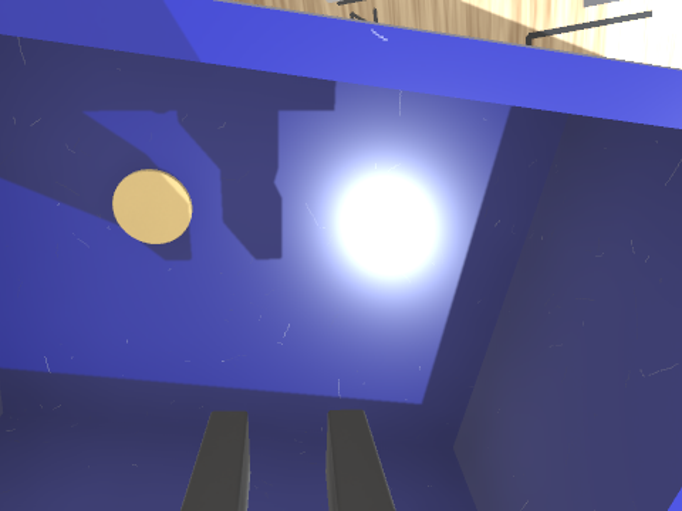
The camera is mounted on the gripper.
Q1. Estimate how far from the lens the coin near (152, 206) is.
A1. 145 mm

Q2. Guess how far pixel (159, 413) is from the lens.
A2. 179 mm

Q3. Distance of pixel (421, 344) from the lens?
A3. 177 mm

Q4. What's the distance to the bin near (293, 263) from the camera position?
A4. 159 mm

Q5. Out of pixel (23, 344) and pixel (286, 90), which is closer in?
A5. Pixel (286, 90)

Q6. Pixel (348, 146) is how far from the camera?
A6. 146 mm

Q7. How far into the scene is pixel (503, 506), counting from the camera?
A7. 159 mm

